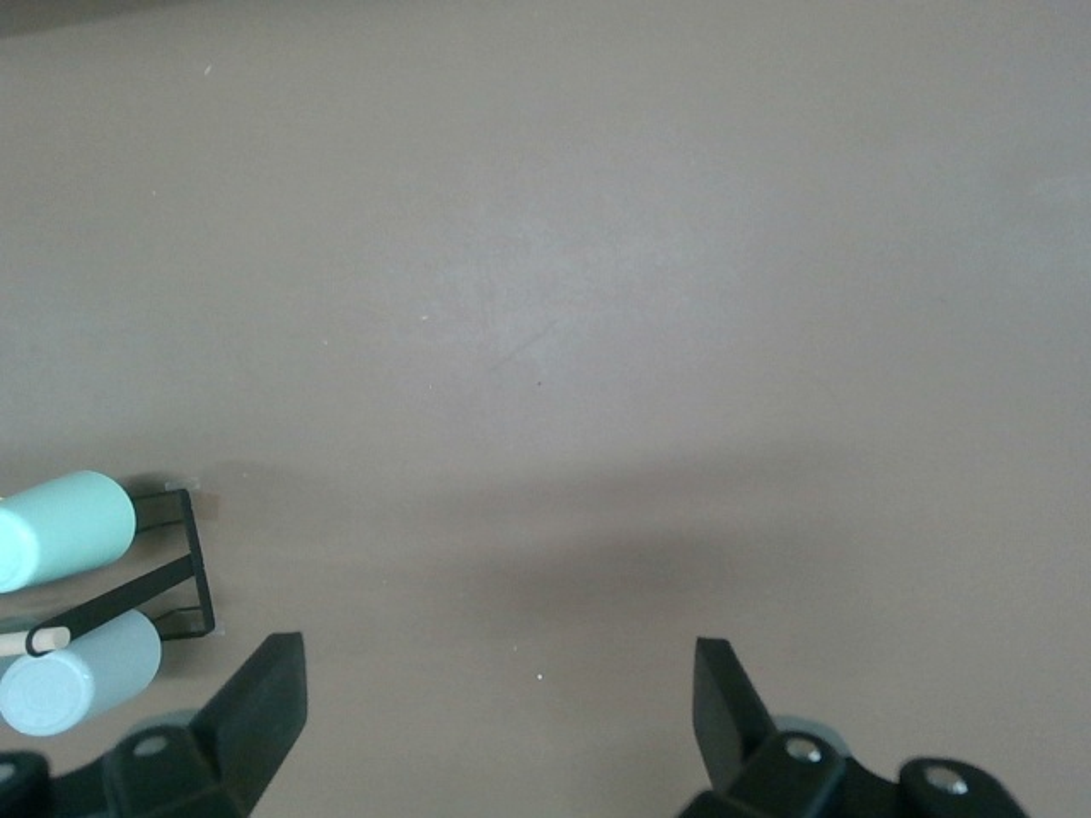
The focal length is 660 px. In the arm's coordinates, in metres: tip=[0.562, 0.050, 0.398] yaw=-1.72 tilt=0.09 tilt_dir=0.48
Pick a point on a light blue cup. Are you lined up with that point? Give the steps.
Light blue cup: at (65, 527)
Going straight down, the gripper lands at: (558, 461)
Offset right in the image ~ -0.333 m
Offset up in the image ~ -0.028 m
Image right, in the arm's axes = (cos(yaw), sin(yaw)) = (cos(-1.72), sin(-1.72)) = (-0.149, -0.989)
Image up, in the arm's axes = (-sin(yaw), cos(yaw)) = (0.989, -0.149)
Move = offset right * image right + offset up * image up = -0.333 * (-0.149, -0.989) + (-0.028) * (0.989, -0.149) = (0.022, 0.334) m
New position = tip + move = (0.562, 0.050) + (0.022, 0.334) = (0.584, 0.384) m
Distance to move = sqrt(0.022**2 + 0.334**2) = 0.335 m
Lined up (within 0.02 m)? 0.335 >= 0.02, so no
